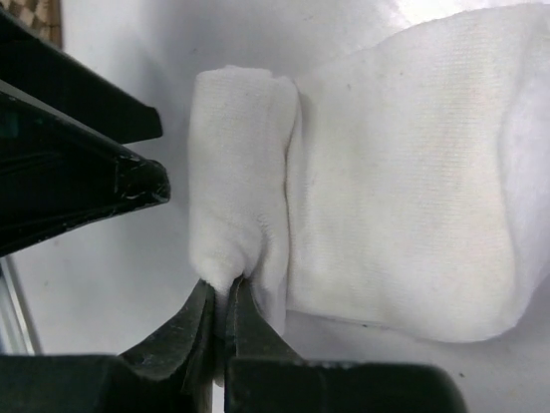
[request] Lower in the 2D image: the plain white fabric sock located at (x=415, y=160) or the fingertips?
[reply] the fingertips
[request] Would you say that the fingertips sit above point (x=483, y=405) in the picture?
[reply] yes
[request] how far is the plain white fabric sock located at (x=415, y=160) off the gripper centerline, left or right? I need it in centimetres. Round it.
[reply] right 6
